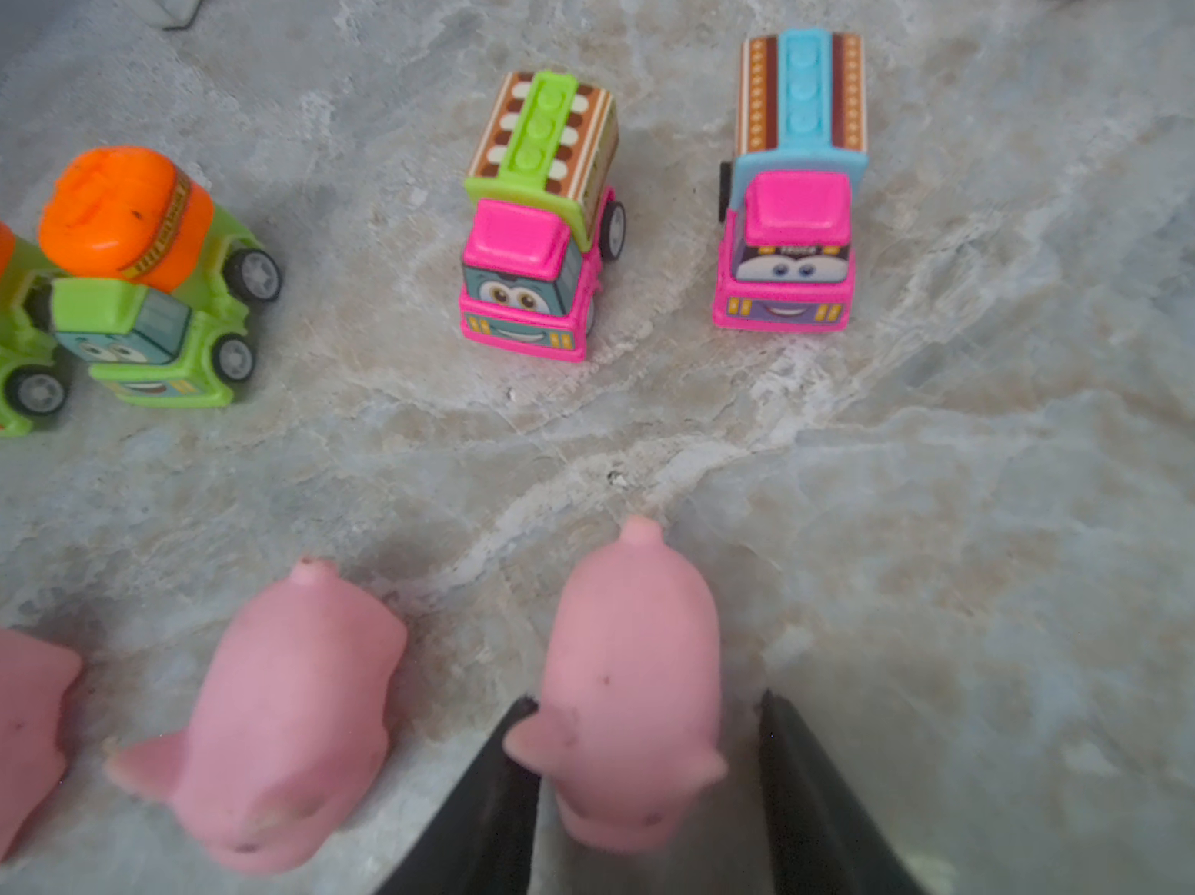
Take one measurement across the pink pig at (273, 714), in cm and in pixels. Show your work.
True span ≈ 3.4 cm
Edge pixels: (212, 661), (364, 793)
Apparent span = √((364 - 212)² + (793 - 661)²) = 201 px
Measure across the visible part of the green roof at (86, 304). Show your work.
True span ≈ 1.8 cm
Edge pixels: (51, 303), (140, 307)
Apparent span = √((140 - 51)² + (307 - 303)²) = 89 px
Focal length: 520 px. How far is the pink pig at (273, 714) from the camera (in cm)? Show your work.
Distance = focal length × true span / apparent span = 520 × 3.4 / 201 = 8.8 cm
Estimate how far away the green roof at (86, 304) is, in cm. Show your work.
Distance = focal length × true span / apparent span = 520 × 1.8 / 89 = 10.5 cm
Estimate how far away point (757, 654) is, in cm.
10.3
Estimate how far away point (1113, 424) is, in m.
0.108
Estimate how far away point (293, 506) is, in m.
0.124
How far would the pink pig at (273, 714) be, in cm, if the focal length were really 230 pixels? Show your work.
Distance = focal length × true span / apparent span = 230 × 3.4 / 201 = 3.9 cm
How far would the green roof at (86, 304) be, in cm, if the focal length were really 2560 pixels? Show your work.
Distance = focal length × true span / apparent span = 2560 × 1.8 / 89 = 51.8 cm
